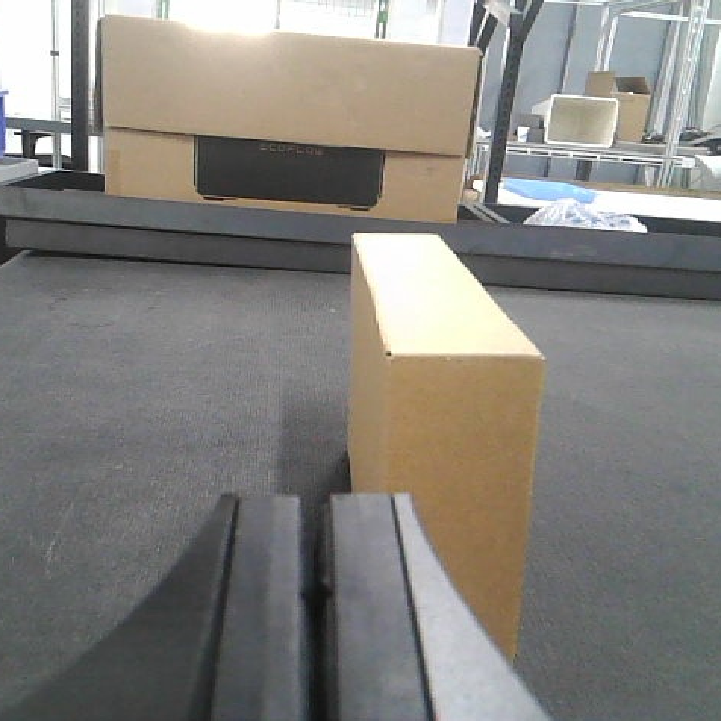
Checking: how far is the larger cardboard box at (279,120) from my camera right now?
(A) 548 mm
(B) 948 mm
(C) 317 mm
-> B
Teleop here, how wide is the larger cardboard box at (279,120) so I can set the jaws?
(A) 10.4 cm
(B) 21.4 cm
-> B
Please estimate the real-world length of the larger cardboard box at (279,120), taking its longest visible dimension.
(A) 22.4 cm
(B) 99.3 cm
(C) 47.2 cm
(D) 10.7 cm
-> C
